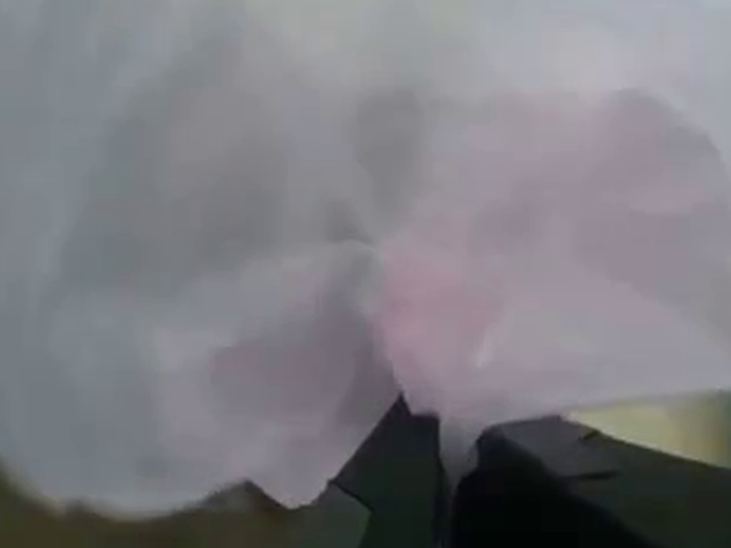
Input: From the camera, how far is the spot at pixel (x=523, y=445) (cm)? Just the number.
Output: 8.2
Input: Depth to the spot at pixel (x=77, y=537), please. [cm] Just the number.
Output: 41.9
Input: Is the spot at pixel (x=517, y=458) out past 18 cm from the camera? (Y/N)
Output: N
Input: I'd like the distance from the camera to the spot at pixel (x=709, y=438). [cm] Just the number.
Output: 45.1
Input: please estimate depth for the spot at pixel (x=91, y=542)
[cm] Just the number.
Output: 41.8
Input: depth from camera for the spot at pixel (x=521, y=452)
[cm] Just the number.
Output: 8.1
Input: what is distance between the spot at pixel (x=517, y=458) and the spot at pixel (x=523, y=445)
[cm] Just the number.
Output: 0.3
